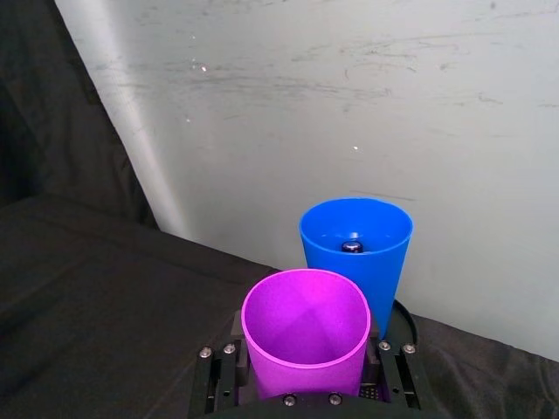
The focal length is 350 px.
### Estimate how far from the lens the spot at pixel column 38, row 350 is.
Maybe 37.0 cm.

### Estimate how far from the lens the spot at pixel column 223, row 140 is.
Maybe 76.8 cm.

### Estimate how far from the lens the spot at pixel column 310, row 166 is.
Maybe 68.4 cm.

